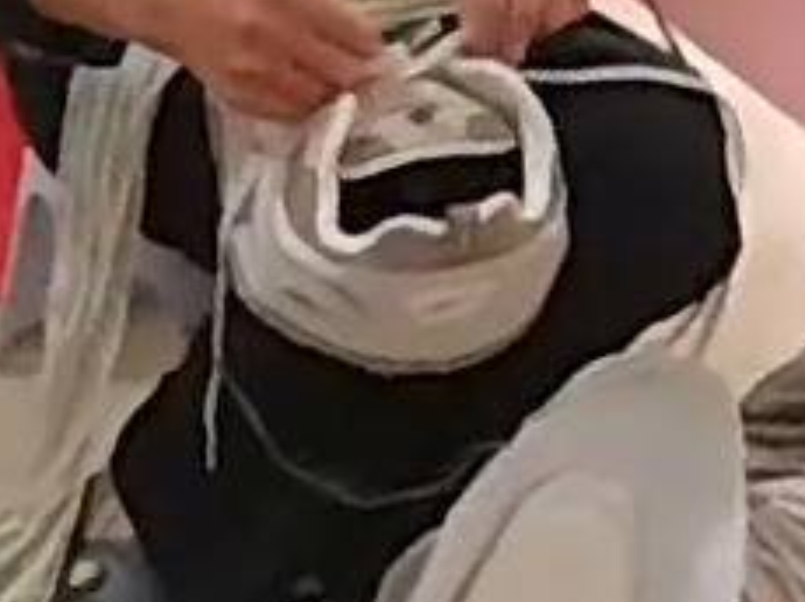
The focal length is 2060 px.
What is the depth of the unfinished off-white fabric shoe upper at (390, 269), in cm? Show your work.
Endpoints: (222, 206), (567, 206)
True size ≈ 17.1 cm
Size in the image = 567 - 222 = 345 px
Depth = focal length × true size / size in the image = 2060 × 17.1 / 345 = 102.1 cm
